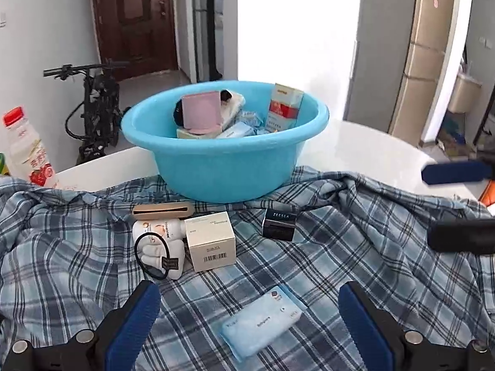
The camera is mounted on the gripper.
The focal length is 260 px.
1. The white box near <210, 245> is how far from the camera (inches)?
10.5 inches
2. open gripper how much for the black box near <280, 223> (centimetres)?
4.0 centimetres
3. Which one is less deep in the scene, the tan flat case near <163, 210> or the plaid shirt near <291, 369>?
the plaid shirt
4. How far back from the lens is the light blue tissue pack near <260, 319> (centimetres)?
23.5 centimetres
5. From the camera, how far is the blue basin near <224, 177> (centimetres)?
30.7 centimetres
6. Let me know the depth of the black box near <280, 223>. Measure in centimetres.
31.4 centimetres
